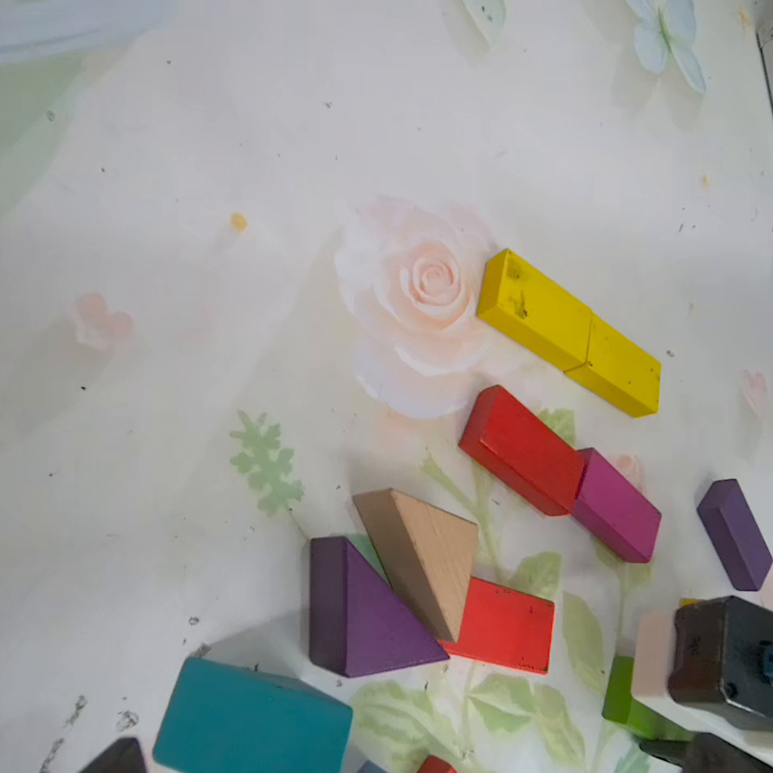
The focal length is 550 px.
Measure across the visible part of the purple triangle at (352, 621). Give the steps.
Real size ≈ 3.8 cm
Endpoints: (310, 659), (391, 589)
Apparent size = √((391 − 310)² + (659 − 589)²) = 107 px
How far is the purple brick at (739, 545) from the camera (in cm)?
32.3
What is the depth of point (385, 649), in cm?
17.9
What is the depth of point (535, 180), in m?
0.296
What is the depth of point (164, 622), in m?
0.171
